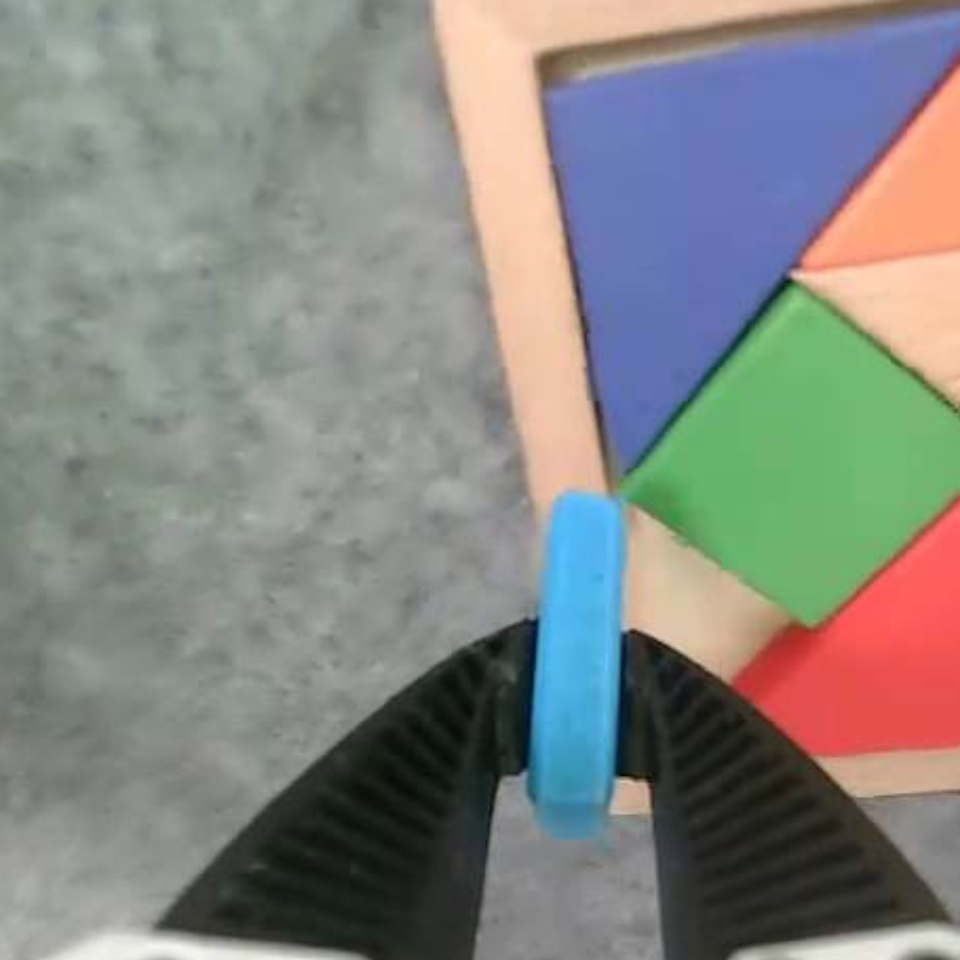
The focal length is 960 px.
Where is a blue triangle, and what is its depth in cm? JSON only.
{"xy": [701, 169], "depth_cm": 11.2}
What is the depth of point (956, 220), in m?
0.11
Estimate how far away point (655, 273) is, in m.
0.12
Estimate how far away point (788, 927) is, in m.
0.08
